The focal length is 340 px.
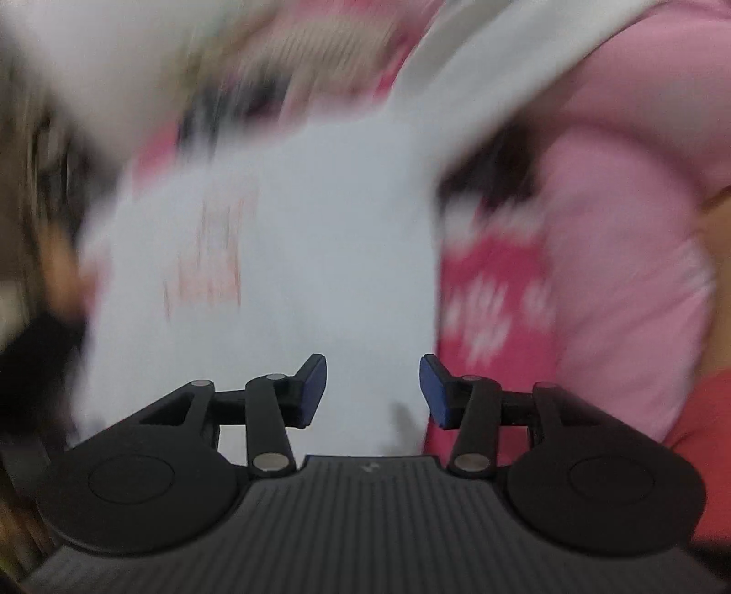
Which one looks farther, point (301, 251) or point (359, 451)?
point (301, 251)

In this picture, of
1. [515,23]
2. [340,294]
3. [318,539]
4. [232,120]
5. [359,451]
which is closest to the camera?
[318,539]

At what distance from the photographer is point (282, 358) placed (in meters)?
0.32

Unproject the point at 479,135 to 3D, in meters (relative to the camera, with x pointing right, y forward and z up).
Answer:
(0.087, 0.249, 0.126)

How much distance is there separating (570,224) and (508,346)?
0.12m

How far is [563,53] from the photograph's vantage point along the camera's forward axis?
0.522 ft

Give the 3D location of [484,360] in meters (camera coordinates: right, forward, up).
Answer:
(0.095, 0.276, -0.059)

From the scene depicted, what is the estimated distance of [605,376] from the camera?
17.3 centimetres

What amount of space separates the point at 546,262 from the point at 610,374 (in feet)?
0.31

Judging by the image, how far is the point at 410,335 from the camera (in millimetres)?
291

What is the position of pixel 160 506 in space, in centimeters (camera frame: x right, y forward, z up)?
(-3.5, 4.0, -3.6)

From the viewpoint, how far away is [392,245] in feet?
1.15

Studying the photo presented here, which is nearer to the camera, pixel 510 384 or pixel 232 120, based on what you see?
pixel 510 384

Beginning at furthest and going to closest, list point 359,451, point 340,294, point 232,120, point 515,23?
1. point 232,120
2. point 340,294
3. point 359,451
4. point 515,23

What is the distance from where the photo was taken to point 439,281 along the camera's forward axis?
1.045ft

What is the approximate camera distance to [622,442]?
5.4 centimetres

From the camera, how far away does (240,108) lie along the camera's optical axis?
0.54 metres

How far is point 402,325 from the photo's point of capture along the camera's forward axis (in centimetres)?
29.9

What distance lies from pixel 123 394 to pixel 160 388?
0.09m

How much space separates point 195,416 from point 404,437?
0.675ft

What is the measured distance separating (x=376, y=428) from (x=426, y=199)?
0.803ft

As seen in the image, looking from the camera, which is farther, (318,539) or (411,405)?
(411,405)

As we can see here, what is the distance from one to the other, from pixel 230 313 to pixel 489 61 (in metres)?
0.37
